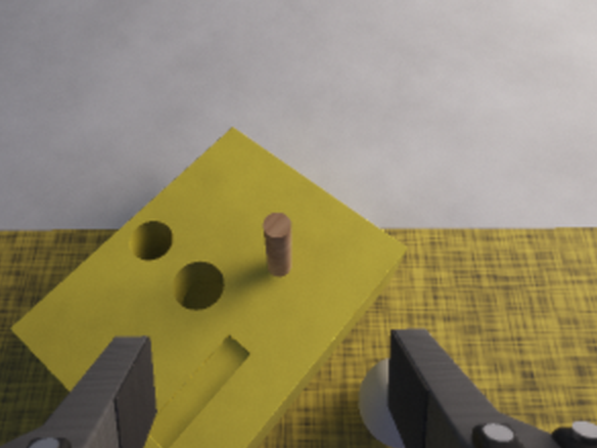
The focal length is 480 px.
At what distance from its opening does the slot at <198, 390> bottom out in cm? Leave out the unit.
0.3
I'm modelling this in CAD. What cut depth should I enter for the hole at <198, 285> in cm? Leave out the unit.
2.6
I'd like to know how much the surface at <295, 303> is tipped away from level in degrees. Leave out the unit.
0
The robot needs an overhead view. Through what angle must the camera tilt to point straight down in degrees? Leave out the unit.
28
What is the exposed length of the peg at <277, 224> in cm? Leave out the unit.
4.4
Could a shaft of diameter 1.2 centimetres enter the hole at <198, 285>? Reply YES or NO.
YES
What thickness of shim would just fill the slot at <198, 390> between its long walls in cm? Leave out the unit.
1.4
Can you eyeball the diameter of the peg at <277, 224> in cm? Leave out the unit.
1.2
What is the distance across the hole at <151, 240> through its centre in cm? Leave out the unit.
2.2
